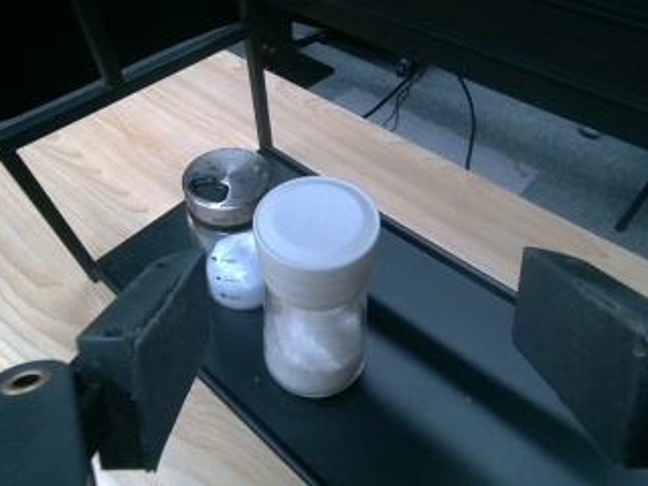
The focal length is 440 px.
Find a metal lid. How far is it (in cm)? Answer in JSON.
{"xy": [223, 207], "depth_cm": 24.6}
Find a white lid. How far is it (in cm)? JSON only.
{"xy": [316, 284], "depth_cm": 18.6}
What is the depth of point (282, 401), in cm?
28.2
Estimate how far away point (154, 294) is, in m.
0.08
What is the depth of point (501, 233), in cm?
38.8
